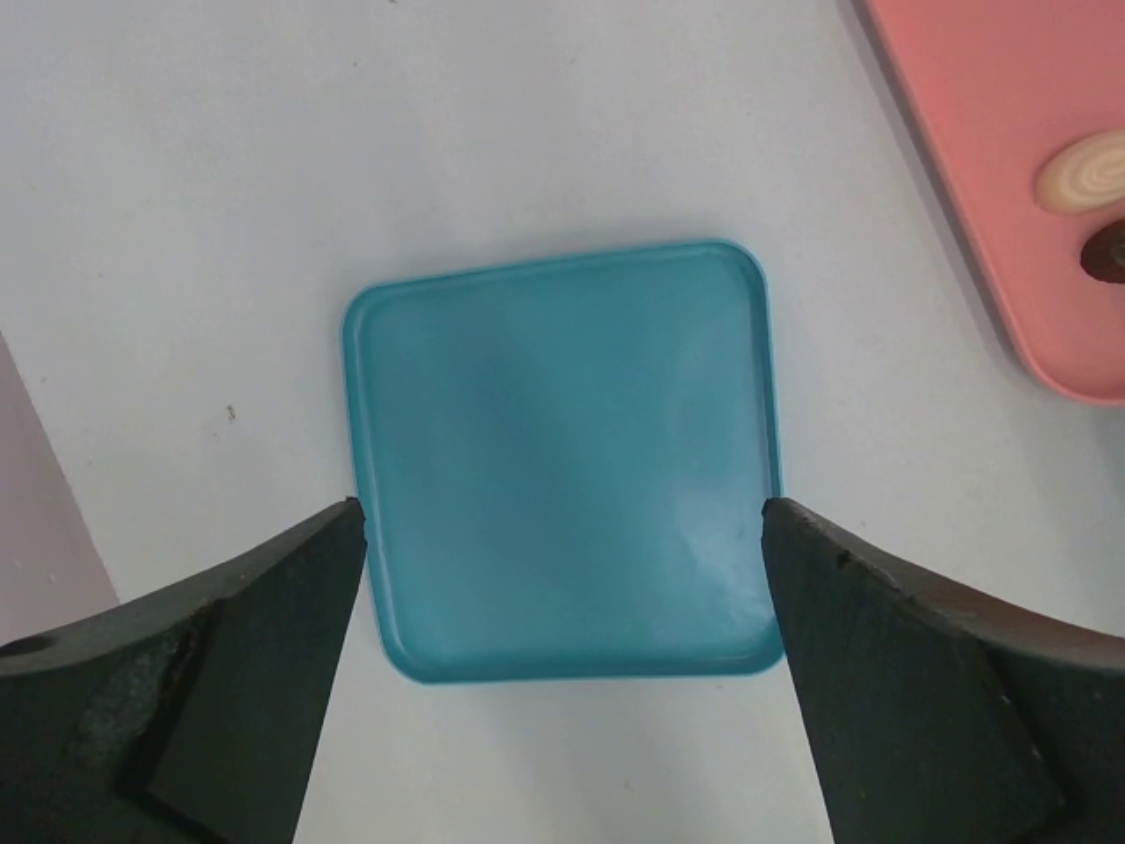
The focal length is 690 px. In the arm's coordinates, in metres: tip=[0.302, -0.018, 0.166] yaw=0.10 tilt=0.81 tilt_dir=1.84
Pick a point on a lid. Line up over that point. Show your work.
Lid: at (528, 387)
Going straight down, the gripper lands at: (628, 436)
Gap right in the image ≈ -0.044 m
Gap up in the image ≈ 0.022 m
Image right, in the arm's axes = (cos(yaw), sin(yaw)) = (cos(0.10), sin(0.10)) = (0.995, 0.100)
Image up, in the arm's axes = (-sin(yaw), cos(yaw)) = (-0.100, 0.995)
Move = gap right · image right + gap up · image up = -0.044 · (0.995, 0.100) + 0.022 · (-0.100, 0.995) = (-0.046, 0.017) m
Goal = tip + move = (0.302, -0.018) + (-0.046, 0.017) = (0.256, -0.001) m
Distance to move = √((-0.046)² + 0.017²) = 0.049 m
Lined up to begin with (within 0.02 m)? 0.049 ≥ 0.02, so no
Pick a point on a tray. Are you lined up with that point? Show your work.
Tray: at (985, 159)
Going straight down, the gripper lands at: (628, 436)
Gap right in the image ≈ 0.139 m
Gap up in the image ≈ 0.109 m
Image right, in the arm's axes = (cos(yaw), sin(yaw)) = (cos(0.10), sin(0.10)) = (0.995, 0.100)
Image up, in the arm's axes = (-sin(yaw), cos(yaw)) = (-0.100, 0.995)
Move = gap right · image right + gap up · image up = 0.139 · (0.995, 0.100) + 0.109 · (-0.100, 0.995) = (0.127, 0.122) m
Goal = tip + move = (0.302, -0.018) + (0.127, 0.122) = (0.429, 0.104) m
Distance to move = √(0.127² + 0.122²) = 0.176 m
Lined up (within 0.02 m)? 0.176 ≥ 0.02, so no
